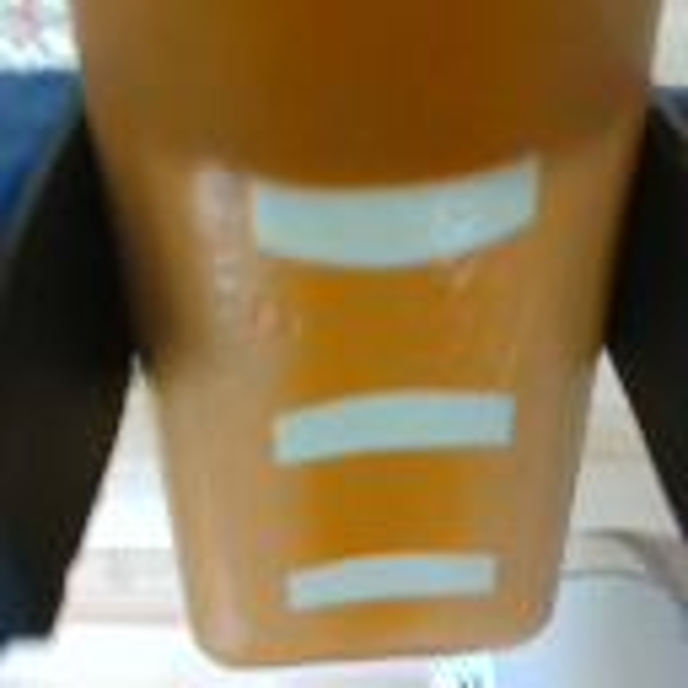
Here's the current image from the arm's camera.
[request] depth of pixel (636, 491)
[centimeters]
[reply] 41.0 centimeters
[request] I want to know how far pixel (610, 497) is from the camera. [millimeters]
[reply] 412 millimeters
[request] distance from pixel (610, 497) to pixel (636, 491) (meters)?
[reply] 0.016 meters
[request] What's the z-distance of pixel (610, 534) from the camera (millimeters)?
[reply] 420 millimeters
